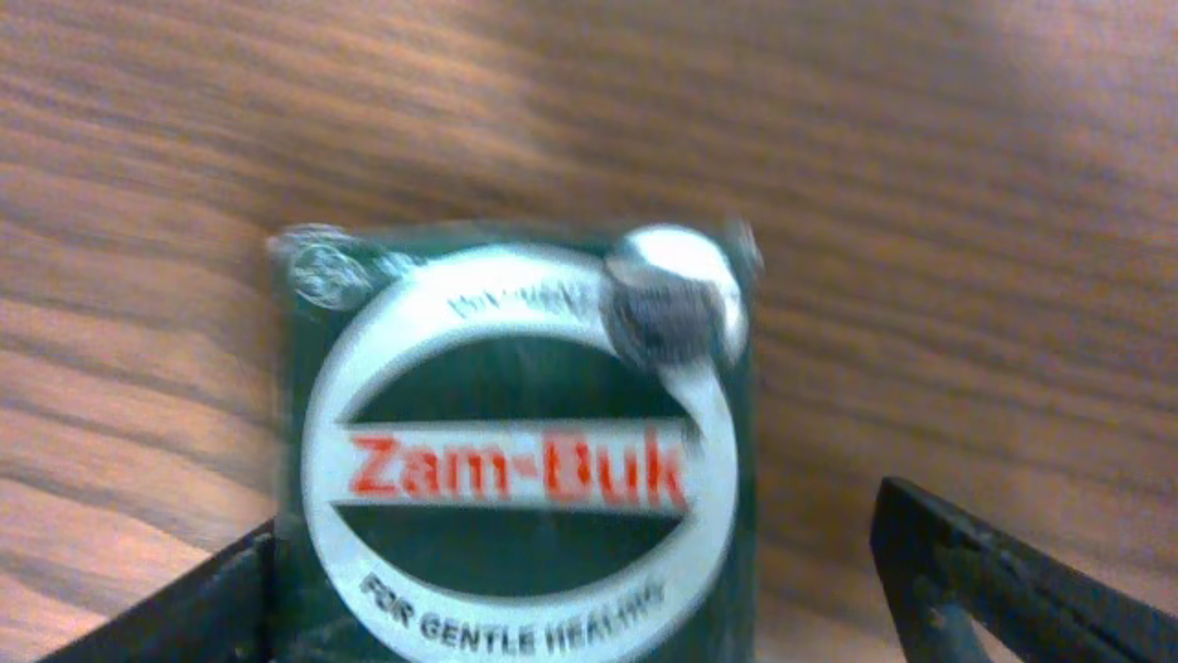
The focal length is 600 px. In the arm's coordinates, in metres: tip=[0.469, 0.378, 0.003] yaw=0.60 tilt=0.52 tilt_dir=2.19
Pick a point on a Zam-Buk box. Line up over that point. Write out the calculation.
Zam-Buk box: at (518, 522)
Going straight down, the gripper lands at: (582, 548)
Gap right in the image: about -0.008 m
Gap up in the image: about 0.008 m
Image right, in the arm's axes = (cos(yaw), sin(yaw)) = (cos(0.60), sin(0.60)) = (0.825, 0.565)
Image up, in the arm's axes = (-sin(yaw), cos(yaw)) = (-0.565, 0.825)
Move = gap right * image right + gap up * image up = -0.008 * (0.825, 0.565) + 0.008 * (-0.565, 0.825) = (-0.011, 0.002) m
Target = tip + move = (0.469, 0.378) + (-0.011, 0.002) = (0.458, 0.380) m
Length of the move = sqrt((-0.011)^2 + 0.002^2) = 0.011 m
Lined up before the move (within 0.02 m)? 0.011 < 0.02, so yes
